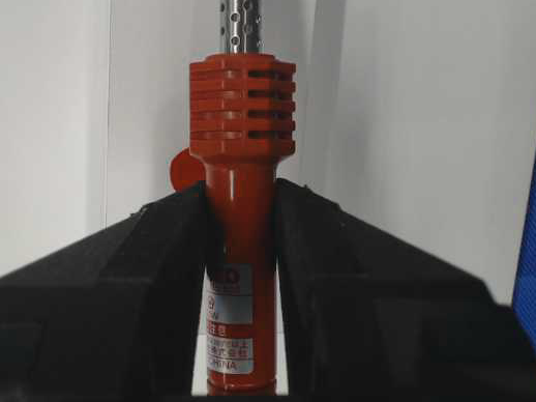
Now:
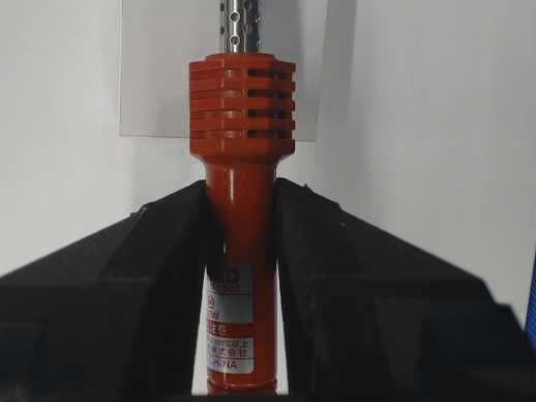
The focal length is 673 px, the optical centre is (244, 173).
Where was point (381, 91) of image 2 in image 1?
hidden
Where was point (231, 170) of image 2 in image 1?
moved
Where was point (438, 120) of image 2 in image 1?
hidden
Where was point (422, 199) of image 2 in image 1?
hidden
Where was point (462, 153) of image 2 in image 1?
hidden
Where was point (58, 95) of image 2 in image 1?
hidden
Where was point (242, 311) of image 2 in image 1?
moved
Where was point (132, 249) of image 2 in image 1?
on the gripper
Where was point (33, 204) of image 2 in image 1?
hidden
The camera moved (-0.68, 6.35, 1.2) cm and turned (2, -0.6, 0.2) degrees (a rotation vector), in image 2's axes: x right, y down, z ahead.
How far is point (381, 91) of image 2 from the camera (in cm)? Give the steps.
Match in image 1: hidden, so can't triangulate
Depth by eye ≈ 20.4 cm
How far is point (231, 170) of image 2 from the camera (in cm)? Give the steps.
Match in image 1: it moved, so can't triangulate
Depth by eye ≈ 15.1 cm
